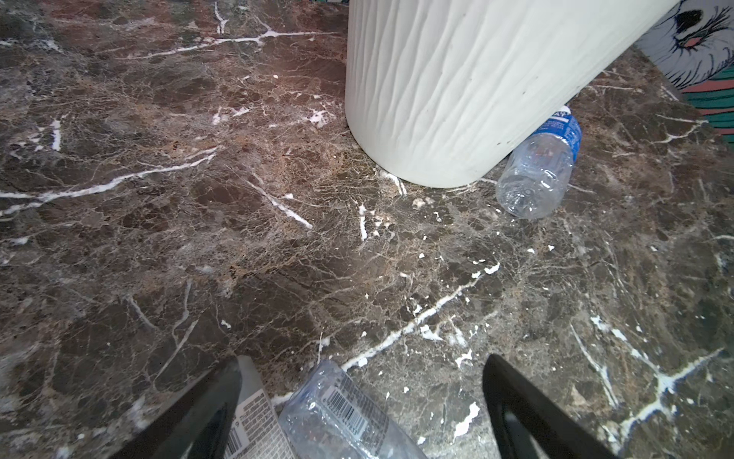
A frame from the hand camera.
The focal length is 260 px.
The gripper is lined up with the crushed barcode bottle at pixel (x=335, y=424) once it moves 14 millimetres to the left and 85 millimetres down.
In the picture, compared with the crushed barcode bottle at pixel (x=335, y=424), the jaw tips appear higher.
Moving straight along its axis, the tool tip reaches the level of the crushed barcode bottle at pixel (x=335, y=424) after 27 millimetres.
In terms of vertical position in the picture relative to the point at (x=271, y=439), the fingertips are further up.
